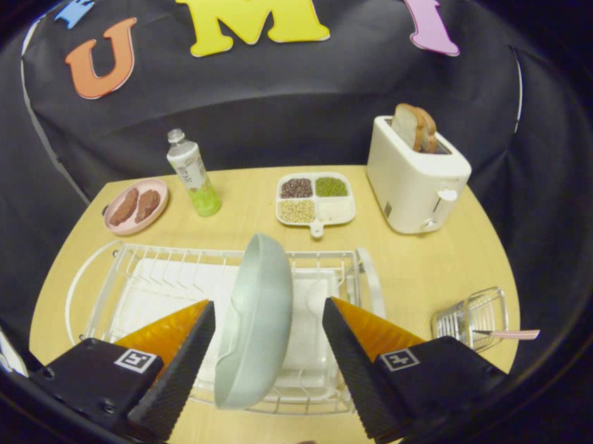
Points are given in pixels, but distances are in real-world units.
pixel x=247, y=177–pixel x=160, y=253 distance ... 317 millimetres
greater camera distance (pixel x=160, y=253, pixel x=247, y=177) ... pixel x=247, y=177
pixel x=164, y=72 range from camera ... 359 millimetres
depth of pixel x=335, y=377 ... 221 millimetres
